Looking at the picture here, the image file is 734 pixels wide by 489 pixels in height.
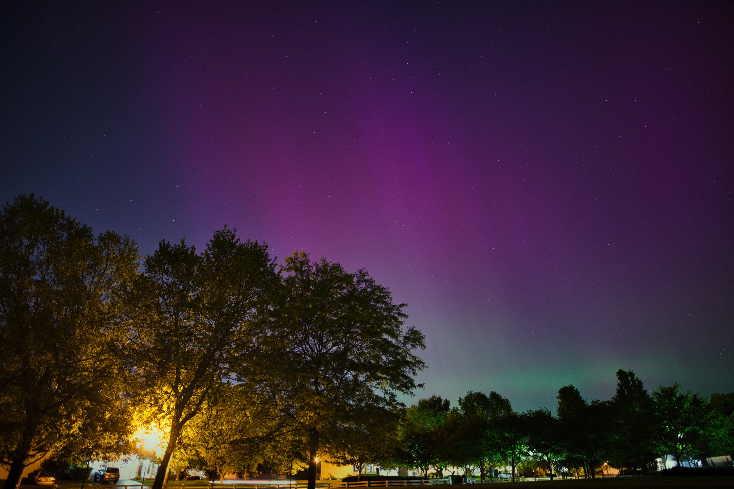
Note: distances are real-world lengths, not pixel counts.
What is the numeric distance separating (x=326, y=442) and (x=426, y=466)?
43.3m

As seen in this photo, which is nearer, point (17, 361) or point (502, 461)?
point (17, 361)

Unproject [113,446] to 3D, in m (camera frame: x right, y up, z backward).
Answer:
(-13.83, -11.03, -21.58)

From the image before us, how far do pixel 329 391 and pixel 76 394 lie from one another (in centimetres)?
1282

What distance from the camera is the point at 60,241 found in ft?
71.7

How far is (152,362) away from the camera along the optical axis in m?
19.9

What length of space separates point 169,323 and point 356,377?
36.8 feet

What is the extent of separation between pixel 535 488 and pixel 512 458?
1416 inches

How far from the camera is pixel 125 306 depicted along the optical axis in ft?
68.1

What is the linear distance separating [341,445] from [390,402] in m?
3.91

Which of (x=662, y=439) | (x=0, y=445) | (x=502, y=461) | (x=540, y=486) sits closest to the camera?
(x=0, y=445)

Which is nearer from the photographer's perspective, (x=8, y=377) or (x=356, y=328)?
(x=8, y=377)

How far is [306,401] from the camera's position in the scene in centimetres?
2211

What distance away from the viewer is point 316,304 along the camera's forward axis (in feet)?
83.2

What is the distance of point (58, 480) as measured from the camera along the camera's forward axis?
44.2 meters

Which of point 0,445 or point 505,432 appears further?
point 505,432

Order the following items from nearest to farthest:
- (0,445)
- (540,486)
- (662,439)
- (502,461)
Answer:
(0,445), (540,486), (662,439), (502,461)

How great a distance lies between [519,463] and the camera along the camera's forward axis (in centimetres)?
7925

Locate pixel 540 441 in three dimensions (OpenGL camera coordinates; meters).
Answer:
(23.16, -26.26, -52.75)

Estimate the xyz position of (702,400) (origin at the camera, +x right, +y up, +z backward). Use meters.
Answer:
(42.34, -19.65, -49.84)

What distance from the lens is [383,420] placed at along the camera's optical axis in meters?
23.6

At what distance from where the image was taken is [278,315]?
78.7 feet

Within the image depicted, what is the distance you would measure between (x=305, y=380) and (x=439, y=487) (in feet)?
100
